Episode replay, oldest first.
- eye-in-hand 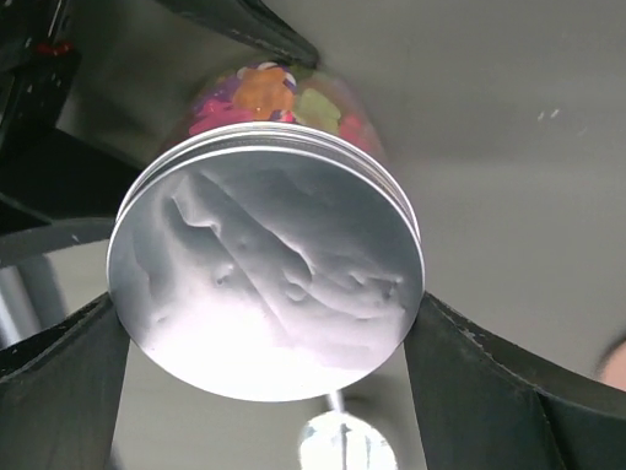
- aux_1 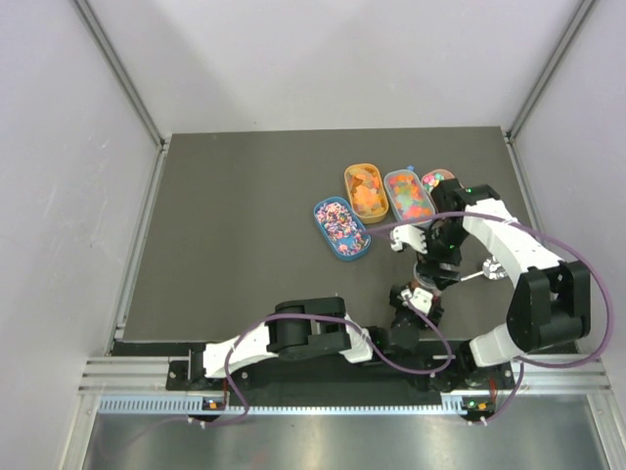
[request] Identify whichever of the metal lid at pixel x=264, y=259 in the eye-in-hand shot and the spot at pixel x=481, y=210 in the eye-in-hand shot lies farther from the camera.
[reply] Measured from the camera, the farther of the metal lid at pixel x=264, y=259 in the eye-in-hand shot and the spot at pixel x=481, y=210 in the eye-in-hand shot is the spot at pixel x=481, y=210 in the eye-in-hand shot.
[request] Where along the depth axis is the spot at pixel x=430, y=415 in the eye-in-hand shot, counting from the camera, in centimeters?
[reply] The spot at pixel x=430, y=415 in the eye-in-hand shot sits 12 centimetres from the camera.
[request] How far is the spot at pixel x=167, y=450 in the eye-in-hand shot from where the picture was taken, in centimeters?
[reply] The spot at pixel x=167, y=450 in the eye-in-hand shot appears at a camera distance of 35 centimetres.
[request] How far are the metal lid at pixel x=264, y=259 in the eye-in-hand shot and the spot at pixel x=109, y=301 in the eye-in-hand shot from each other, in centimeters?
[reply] In the real scene, the metal lid at pixel x=264, y=259 in the eye-in-hand shot and the spot at pixel x=109, y=301 in the eye-in-hand shot are separated by 4 centimetres, point to point.
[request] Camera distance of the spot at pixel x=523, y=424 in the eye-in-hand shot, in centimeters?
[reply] The camera sees the spot at pixel x=523, y=424 in the eye-in-hand shot at a depth of 8 centimetres.
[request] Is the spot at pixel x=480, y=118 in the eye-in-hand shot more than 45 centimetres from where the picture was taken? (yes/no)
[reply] No
